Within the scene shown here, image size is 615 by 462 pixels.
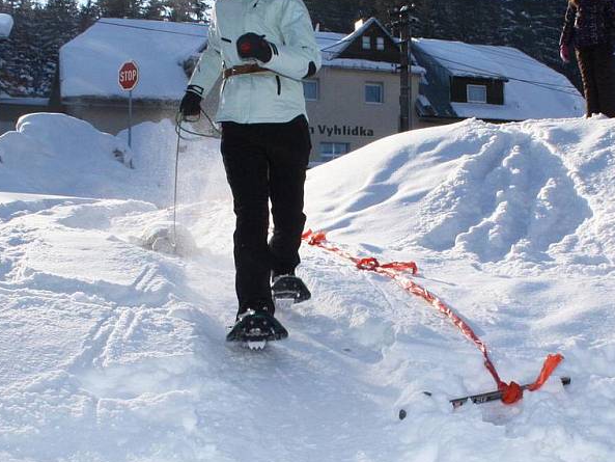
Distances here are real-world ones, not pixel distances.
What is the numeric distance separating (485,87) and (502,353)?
34.6 metres

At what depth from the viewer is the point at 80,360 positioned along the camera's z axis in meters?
2.92

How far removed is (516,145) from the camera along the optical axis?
270 inches

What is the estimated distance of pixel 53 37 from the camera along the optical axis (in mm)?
57420

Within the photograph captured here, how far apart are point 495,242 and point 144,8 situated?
207ft

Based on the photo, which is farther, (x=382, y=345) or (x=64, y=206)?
(x=64, y=206)

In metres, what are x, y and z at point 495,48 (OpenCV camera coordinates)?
(10.51, -10.22, 42.55)

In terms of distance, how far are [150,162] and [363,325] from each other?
17423mm

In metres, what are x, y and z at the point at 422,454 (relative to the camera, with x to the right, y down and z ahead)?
(0.38, 0.74, 2.56)

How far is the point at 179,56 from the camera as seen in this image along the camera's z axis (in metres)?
33.7

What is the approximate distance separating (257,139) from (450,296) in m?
1.41

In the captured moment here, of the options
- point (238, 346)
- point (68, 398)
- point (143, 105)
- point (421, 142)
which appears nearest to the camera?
point (68, 398)

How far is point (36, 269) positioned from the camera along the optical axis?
13.3 feet

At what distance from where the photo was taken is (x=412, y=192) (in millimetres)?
6587

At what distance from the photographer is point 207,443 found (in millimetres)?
2515

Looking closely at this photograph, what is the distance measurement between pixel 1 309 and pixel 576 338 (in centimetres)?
253

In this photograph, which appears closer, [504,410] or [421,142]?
[504,410]

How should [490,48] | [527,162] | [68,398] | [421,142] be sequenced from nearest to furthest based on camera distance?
[68,398] < [527,162] < [421,142] < [490,48]

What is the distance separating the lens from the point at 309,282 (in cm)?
456

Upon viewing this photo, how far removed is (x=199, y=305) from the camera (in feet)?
13.5

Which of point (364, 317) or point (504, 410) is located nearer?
point (504, 410)

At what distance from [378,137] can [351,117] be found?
60.0 inches

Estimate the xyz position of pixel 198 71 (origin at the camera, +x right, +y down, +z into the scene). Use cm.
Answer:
(-59, -87, 414)
